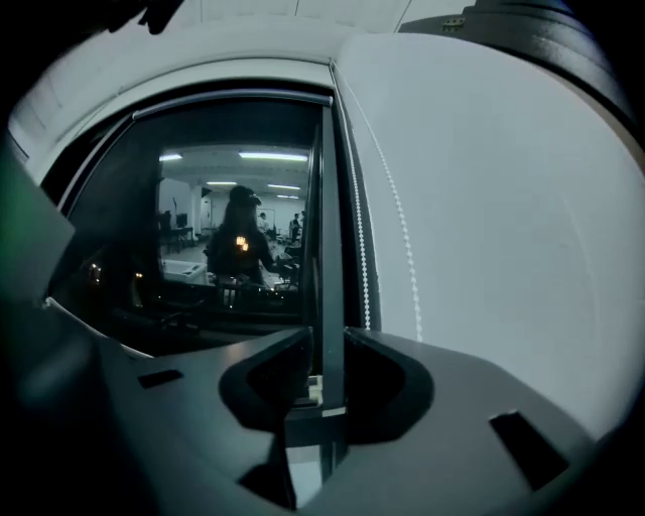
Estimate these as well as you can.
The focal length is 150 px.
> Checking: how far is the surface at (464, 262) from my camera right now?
3in
